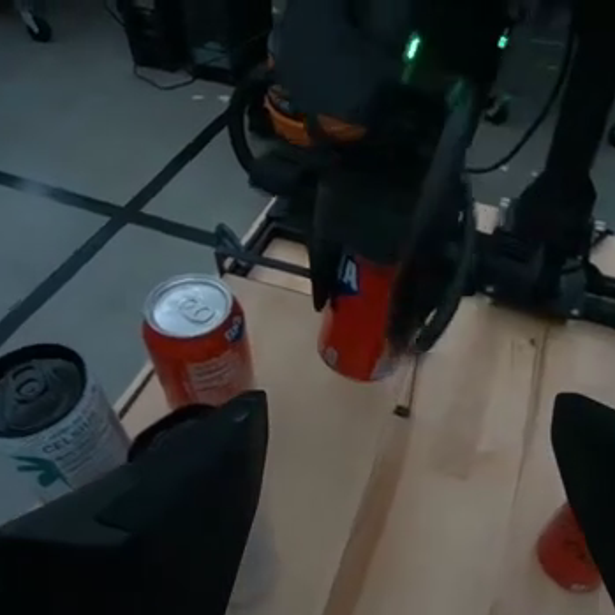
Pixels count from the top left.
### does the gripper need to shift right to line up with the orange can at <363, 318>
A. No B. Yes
A

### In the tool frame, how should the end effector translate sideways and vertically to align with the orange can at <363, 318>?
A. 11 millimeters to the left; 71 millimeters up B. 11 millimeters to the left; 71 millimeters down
B

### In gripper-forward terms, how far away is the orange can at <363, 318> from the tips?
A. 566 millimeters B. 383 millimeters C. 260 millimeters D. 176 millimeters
C

